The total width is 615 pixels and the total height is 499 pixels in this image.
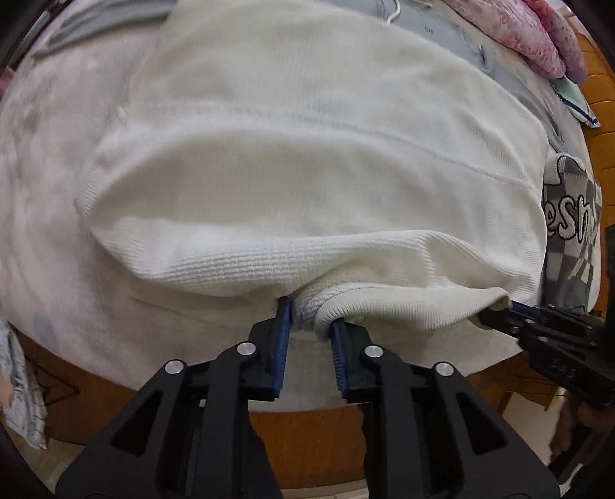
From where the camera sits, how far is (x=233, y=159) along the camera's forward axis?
15.5 cm

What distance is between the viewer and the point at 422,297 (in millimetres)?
111

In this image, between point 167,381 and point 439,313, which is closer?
point 167,381

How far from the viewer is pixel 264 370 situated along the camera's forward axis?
0.073 metres

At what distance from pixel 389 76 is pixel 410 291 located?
0.223m

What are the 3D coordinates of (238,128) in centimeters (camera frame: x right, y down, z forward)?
(-5.1, -8.9, 15.2)

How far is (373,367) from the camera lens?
7.2 centimetres

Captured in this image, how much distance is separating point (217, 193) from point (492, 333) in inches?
13.79

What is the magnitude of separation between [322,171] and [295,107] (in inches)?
2.46

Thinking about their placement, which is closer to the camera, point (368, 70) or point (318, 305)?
point (318, 305)

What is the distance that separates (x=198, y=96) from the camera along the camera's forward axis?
0.510 ft

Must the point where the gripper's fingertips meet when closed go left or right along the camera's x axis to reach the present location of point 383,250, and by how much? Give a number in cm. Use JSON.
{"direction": "right", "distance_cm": 4.0}

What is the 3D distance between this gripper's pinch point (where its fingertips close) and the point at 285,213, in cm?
7.2

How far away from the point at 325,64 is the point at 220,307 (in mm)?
235

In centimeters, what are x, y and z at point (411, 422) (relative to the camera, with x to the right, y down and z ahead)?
(2.9, 4.8, 4.7)

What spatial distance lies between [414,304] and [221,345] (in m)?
0.135

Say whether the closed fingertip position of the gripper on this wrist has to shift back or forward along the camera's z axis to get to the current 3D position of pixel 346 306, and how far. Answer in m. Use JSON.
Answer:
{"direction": "back", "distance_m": 0.027}

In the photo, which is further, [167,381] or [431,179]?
[431,179]

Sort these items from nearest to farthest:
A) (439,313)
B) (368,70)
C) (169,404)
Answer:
(169,404)
(439,313)
(368,70)

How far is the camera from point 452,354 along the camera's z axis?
0.672 feet

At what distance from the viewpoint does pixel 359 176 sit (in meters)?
0.177

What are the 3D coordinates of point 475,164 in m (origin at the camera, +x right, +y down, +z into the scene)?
(0.191, -0.095, 0.203)

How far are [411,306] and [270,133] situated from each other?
0.148 metres

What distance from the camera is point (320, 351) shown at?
18.0 cm

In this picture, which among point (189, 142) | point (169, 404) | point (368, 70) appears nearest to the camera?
point (169, 404)

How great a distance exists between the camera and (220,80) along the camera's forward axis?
0.157 meters

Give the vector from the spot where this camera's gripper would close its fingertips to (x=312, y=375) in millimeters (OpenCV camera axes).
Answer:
(5, 74, 50)
